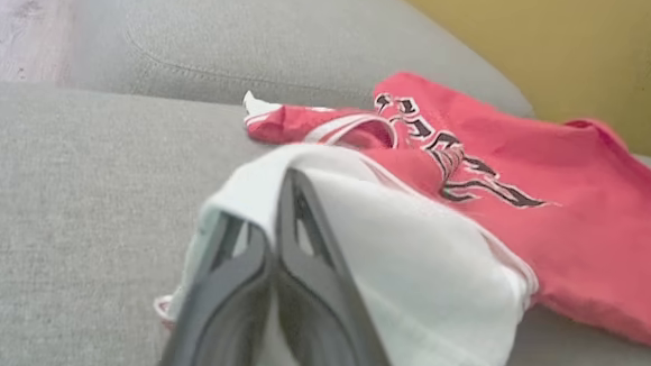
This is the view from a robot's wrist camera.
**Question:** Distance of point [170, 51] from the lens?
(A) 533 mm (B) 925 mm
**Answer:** (A)

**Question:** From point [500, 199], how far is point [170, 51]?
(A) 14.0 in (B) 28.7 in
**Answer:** (A)

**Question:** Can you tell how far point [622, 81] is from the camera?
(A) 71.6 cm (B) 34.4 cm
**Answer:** (A)

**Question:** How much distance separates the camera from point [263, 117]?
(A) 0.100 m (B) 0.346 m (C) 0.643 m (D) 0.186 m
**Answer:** (B)

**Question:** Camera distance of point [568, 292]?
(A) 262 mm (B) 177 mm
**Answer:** (A)

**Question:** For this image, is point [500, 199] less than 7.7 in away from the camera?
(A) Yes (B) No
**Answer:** (B)

